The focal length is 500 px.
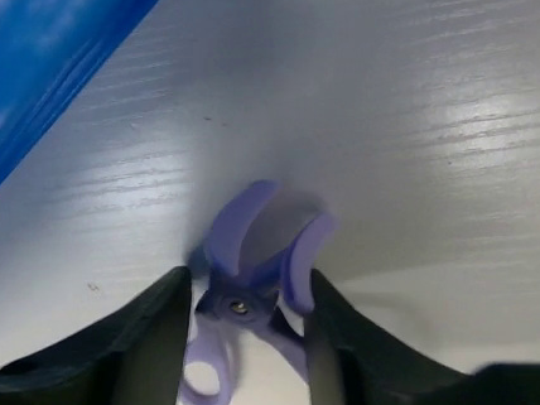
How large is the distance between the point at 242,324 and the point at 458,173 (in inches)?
2.82

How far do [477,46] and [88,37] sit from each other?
8.5cm

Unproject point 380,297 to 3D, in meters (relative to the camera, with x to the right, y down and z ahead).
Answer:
(0.033, 0.028, 0.149)

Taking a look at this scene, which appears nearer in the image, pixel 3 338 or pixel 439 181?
pixel 439 181

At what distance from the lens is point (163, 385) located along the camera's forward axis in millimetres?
107

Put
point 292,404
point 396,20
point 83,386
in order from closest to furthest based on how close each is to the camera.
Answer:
1. point 83,386
2. point 396,20
3. point 292,404

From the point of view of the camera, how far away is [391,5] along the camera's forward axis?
10.5cm

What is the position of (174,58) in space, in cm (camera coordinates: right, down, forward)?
(-2.2, -3.3, 11.4)

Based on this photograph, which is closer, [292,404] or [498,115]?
[498,115]

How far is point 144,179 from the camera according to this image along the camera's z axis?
13.2cm

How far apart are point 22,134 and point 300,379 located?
118 millimetres

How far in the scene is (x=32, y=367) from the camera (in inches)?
2.91

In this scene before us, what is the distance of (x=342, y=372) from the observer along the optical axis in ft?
0.244

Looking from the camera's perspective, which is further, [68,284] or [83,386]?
[68,284]

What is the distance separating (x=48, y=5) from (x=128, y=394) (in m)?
0.080

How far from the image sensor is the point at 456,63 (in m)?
0.111

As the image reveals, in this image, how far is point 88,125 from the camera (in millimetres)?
124

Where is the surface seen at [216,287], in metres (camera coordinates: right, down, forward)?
(-0.015, 0.024, 0.137)

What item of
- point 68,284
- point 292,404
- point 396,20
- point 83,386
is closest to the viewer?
point 83,386

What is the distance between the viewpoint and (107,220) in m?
0.140

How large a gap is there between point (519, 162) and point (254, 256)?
0.242 ft

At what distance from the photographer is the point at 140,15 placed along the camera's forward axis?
10.8 centimetres

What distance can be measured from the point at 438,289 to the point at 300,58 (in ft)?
0.260
